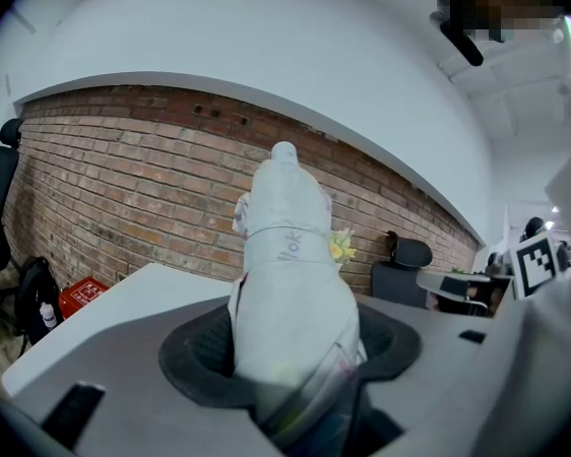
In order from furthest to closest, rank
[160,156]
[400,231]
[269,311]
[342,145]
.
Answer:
[400,231] > [342,145] > [160,156] > [269,311]

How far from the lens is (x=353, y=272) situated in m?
0.715

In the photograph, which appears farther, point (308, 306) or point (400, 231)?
point (400, 231)

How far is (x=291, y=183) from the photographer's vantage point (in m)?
0.101

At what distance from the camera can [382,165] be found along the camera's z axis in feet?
2.216

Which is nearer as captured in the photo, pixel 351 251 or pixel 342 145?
pixel 351 251

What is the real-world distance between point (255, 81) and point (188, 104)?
31.2 cm

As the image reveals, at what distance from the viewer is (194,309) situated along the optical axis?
0.066 meters

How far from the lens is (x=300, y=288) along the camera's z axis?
0.070m

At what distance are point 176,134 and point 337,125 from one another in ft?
2.039

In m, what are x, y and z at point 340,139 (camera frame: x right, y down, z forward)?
(0.229, -0.369, 0.557)

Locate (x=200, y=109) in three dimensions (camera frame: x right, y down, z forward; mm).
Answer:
(-346, -474, 474)

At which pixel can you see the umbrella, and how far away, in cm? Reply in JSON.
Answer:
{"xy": [289, 295], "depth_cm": 6.9}

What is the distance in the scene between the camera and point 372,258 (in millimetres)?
733

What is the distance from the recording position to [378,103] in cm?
47.8

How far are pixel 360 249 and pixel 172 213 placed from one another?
2.740ft

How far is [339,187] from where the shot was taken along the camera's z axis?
63.9 centimetres

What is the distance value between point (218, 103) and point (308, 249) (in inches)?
28.06
